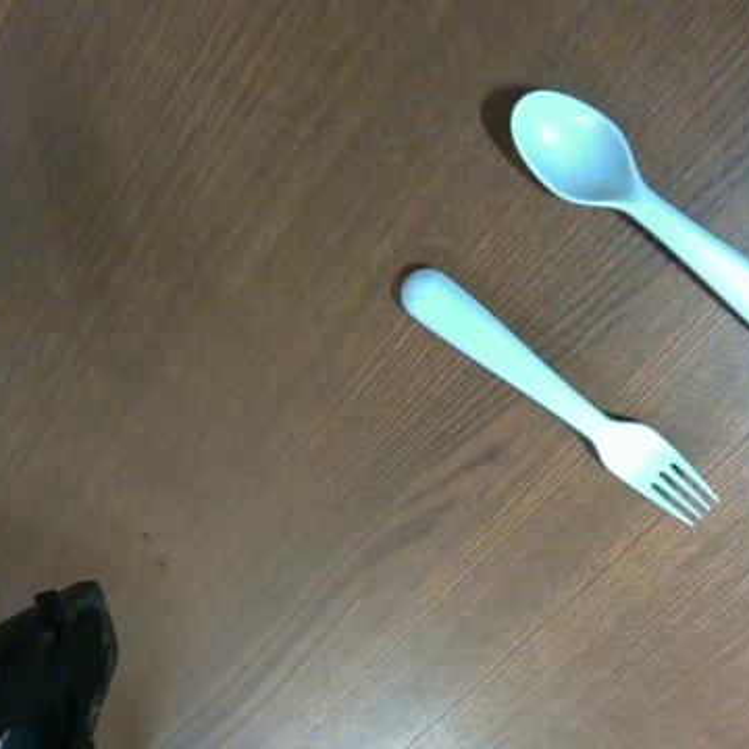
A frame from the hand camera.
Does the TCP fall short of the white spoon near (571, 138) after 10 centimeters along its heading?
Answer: Yes.
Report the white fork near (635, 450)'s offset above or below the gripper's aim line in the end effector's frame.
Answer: The gripper should go 8.1 centimeters down.
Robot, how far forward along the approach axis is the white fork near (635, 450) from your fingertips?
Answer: The white fork near (635, 450): 18.0 centimeters.
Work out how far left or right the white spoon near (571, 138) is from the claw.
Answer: Looks like 5.0 centimeters right.
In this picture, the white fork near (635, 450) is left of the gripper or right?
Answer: Easy: right.
